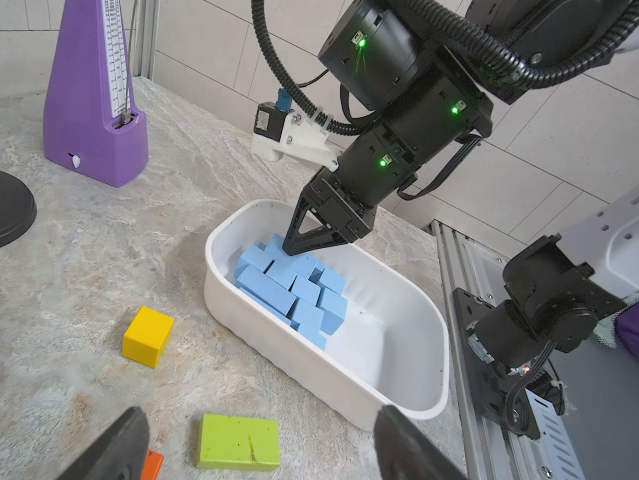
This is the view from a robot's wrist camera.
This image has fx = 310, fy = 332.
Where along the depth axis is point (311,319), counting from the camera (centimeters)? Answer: 30.1 centimeters
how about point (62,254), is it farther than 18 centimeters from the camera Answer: Yes
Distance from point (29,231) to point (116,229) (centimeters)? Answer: 7.7 centimeters
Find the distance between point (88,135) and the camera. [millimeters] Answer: 307 millimeters
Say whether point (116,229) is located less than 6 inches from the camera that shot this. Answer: No
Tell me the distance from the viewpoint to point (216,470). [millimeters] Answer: 206 millimeters
